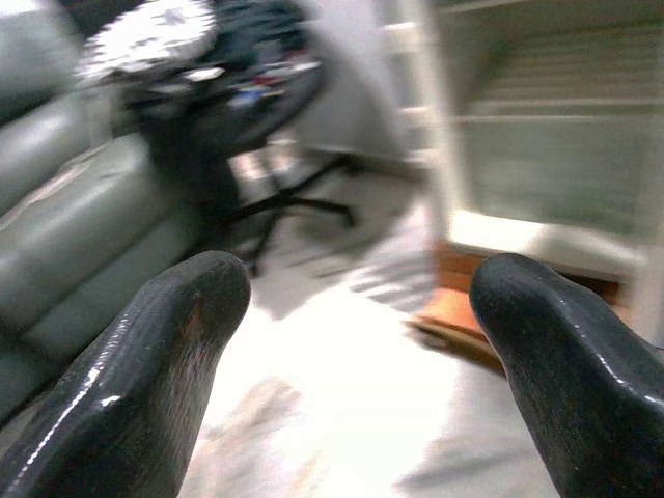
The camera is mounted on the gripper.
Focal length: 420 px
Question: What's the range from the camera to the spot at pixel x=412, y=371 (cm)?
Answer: 89.9 centimetres, roughly.

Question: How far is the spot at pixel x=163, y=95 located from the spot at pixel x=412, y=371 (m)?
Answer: That's roughly 0.819 metres.

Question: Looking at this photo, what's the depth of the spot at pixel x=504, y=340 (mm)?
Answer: It's 88 millimetres away.

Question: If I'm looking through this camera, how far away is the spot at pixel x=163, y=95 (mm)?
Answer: It's 940 millimetres away.

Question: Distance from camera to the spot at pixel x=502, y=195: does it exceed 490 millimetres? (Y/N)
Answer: Y

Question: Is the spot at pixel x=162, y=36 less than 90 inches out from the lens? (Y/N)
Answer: Y

